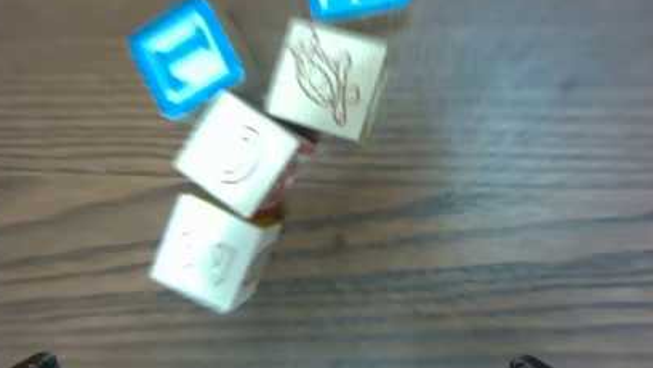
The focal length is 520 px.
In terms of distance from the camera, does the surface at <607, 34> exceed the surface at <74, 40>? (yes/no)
no
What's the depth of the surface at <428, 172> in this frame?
I'd say 18.3 centimeters.
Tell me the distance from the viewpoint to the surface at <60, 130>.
Around 20.4 centimeters.
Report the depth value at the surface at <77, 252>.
I'd estimate 20.4 centimeters.
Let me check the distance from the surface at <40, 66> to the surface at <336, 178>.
13.1 centimeters or so.
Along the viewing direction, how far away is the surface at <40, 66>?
20.5 centimeters from the camera.
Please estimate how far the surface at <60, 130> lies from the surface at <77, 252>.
Straight line: 5.1 centimeters.
